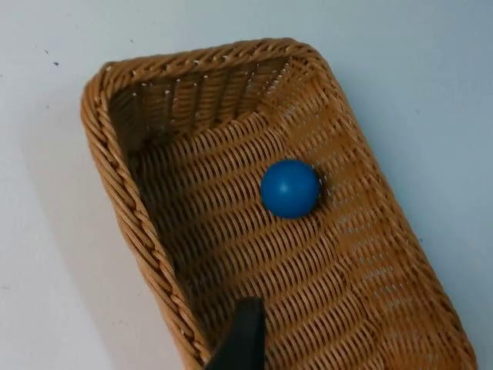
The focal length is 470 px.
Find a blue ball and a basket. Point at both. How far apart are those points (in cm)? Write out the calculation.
Blue ball: at (290, 185), depth ~ 36.4 cm
Basket: at (187, 129), depth ~ 37.2 cm
Difference across the image ~ 9.2 cm
Depth difference = 37.2 - 36.4 = 0.8 cm
Straight-line distance = sqrt(difference across the image**2 + depth difference**2) = sqrt(9.2**2 + 0.8**2) = 9.2 cm
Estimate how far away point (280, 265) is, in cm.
37.1
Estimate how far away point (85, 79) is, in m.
0.359
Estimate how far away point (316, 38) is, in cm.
49.0
